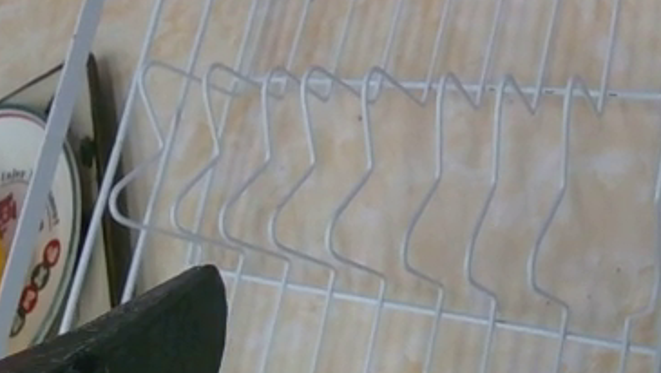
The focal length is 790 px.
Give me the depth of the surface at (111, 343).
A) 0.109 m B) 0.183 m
A)
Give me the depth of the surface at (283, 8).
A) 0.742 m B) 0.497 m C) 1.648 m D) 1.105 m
B)
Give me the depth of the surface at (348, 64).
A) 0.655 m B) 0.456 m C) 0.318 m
B)
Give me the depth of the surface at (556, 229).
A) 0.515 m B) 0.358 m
B)
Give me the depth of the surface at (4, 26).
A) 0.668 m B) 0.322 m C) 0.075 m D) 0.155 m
A)
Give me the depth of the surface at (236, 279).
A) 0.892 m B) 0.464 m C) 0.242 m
B)
